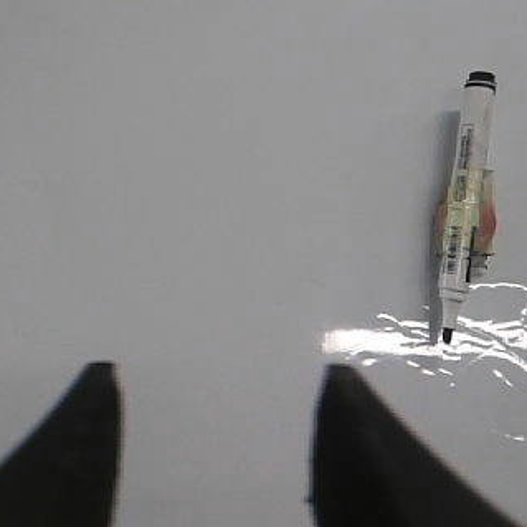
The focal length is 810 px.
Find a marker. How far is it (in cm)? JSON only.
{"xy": [463, 232], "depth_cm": 39.9}
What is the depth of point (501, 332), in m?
0.41
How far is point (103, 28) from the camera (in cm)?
46.0
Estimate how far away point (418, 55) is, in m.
0.45
